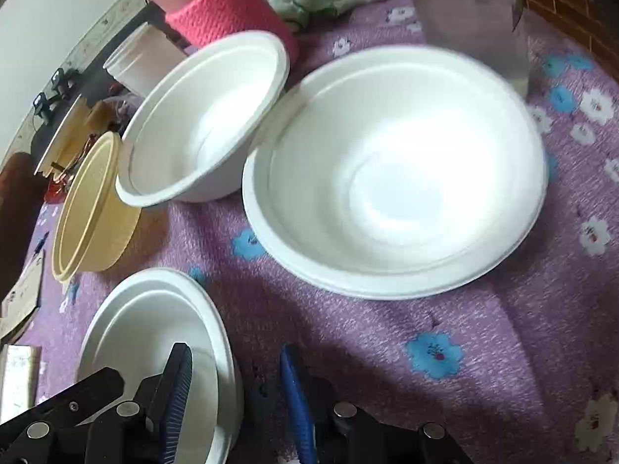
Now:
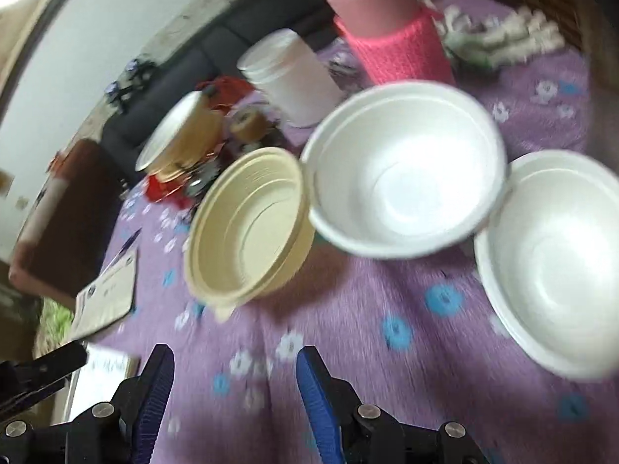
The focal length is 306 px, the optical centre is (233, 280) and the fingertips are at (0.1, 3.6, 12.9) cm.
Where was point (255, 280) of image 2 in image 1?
[75, 251]
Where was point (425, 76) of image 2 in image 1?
[237, 30]
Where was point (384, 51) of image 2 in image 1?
[188, 17]
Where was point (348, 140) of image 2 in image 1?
[169, 111]
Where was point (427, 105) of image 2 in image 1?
[238, 56]
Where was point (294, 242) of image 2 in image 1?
[101, 212]
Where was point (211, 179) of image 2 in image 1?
[76, 173]
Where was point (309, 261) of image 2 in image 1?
[140, 230]
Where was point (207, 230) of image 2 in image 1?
[71, 220]
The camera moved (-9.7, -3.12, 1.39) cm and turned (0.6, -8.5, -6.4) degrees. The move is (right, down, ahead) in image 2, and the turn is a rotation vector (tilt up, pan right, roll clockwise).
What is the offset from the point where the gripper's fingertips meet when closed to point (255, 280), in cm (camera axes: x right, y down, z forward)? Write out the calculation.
Same point in image 1: (75, 251)
Lens distortion: too large to triangulate
Depth by eye ≈ 20.8 cm
Right of the camera = (x - centre x) * depth / focal length = (255 - 233) * 20.8 / 306 = 1.5 cm
Down from the camera = (y - centre y) * depth / focal length = (280 - 280) * 20.8 / 306 = 0.0 cm
From the fingertips = (right, down, depth) - fingertips = (1.5, 0.0, 20.8) - (0.1, 3.6, 12.9) = (1.4, -3.6, 7.9) cm
Would the fingertips close on that exact spot? no
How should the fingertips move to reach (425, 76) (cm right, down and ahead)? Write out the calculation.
Same point in image 1: (237, 30)
Lens distortion: too large to triangulate
Depth by eye ≈ 15.9 cm
Right of the camera ≈ 14.6 cm
Down from the camera ≈ -15.6 cm
From the fingertips = (right, down, depth) - fingertips = (14.6, -15.6, 15.9) - (0.1, 3.6, 12.9) = (14.5, -19.2, 3.0) cm
Would the fingertips close on that exact spot? no
